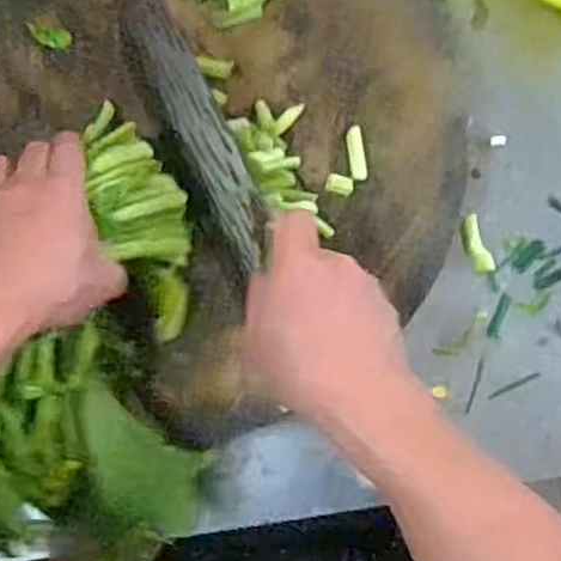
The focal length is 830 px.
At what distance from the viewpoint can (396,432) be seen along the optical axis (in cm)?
39.3

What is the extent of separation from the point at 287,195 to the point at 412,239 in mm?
85

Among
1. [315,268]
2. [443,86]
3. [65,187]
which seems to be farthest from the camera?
[443,86]

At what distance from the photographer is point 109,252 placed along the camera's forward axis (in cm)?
50.4

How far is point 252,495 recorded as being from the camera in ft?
1.883

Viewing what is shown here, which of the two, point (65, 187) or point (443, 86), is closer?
point (65, 187)

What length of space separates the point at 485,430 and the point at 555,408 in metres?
0.050

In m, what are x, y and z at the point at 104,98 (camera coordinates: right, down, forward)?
(-0.120, -0.124, 0.560)

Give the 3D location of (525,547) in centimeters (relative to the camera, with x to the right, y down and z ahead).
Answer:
(10.2, 11.1, 35.6)

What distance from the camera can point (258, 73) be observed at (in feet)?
1.835

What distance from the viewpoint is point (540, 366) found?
0.573m

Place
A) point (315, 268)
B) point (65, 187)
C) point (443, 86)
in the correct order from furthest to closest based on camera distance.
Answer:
point (443, 86) > point (65, 187) > point (315, 268)

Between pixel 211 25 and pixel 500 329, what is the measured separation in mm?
286

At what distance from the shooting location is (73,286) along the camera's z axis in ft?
1.530

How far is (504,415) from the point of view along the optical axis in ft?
1.865

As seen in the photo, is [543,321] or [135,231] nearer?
[135,231]

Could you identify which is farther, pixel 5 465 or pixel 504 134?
pixel 504 134

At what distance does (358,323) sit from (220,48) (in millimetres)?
243

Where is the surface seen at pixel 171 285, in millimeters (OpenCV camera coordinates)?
(-71, 3, 537)

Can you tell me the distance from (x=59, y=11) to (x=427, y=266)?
0.306 m

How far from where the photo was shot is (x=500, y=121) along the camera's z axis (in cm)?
58.1

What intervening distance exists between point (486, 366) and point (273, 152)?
0.205m

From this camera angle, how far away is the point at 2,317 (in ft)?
1.376
